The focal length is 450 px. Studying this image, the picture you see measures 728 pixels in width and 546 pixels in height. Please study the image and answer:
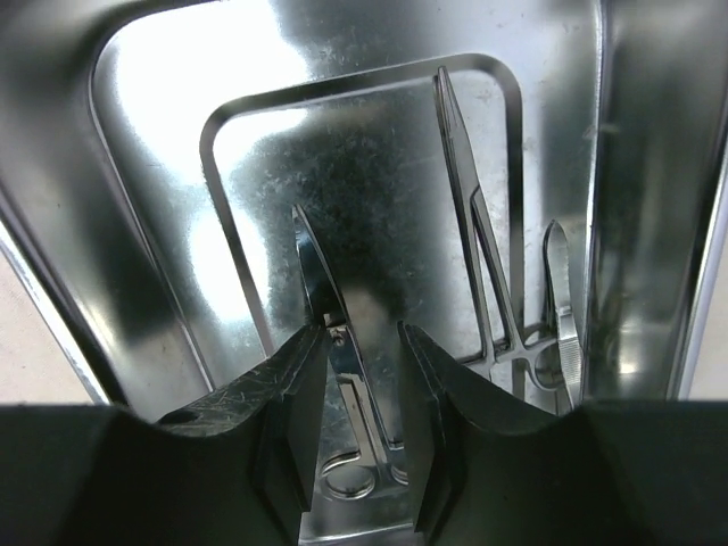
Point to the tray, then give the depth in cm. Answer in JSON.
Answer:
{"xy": [159, 172], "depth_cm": 12.8}

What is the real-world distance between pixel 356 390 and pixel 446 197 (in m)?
0.081

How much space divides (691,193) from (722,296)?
0.083 meters

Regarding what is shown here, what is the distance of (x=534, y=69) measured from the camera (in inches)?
4.96

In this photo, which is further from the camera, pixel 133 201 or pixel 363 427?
pixel 363 427

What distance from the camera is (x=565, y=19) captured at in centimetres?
12.1

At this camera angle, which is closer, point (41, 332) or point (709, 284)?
point (709, 284)

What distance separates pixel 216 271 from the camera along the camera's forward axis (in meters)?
0.143

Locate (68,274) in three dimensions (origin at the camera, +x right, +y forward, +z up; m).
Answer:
(-0.067, 0.102, -0.001)

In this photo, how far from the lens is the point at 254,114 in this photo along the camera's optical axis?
0.407ft

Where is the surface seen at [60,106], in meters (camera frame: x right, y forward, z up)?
(-0.074, 0.109, 0.041)

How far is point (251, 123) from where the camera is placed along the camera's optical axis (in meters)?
0.125

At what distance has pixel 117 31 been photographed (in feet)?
0.366

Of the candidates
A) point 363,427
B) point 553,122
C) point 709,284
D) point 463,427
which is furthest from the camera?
point 363,427

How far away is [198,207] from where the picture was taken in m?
0.134

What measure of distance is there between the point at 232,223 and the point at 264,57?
48mm

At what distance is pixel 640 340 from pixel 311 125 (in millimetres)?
124

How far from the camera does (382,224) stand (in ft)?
0.465
